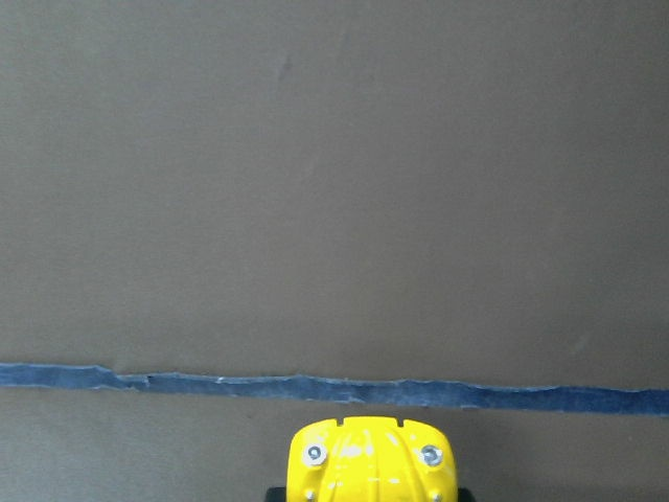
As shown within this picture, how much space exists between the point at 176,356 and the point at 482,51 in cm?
14.6

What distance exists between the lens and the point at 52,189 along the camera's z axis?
0.546ft

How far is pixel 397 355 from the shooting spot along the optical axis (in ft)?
0.56

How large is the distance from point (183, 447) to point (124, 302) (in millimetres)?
58

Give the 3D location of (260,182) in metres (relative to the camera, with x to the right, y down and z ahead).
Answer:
(-0.025, -0.024, 0.163)

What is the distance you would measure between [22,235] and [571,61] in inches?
7.56

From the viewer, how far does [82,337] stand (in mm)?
175

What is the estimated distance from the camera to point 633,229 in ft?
0.53

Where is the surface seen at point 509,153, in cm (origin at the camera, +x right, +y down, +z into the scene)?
(5.7, -3.3, 15.8)

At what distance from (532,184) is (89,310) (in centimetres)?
15.9

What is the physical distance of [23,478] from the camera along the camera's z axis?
7.30 inches

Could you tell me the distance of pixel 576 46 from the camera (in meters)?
0.15

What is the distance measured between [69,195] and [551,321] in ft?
0.56

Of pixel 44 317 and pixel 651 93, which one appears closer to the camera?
pixel 651 93

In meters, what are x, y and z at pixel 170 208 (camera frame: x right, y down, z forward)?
(-0.056, -0.015, 0.166)

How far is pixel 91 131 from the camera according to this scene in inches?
6.40

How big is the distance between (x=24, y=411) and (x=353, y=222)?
0.14 m

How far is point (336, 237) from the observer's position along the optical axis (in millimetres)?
165

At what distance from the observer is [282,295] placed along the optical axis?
0.17 m

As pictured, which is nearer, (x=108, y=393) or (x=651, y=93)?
(x=651, y=93)
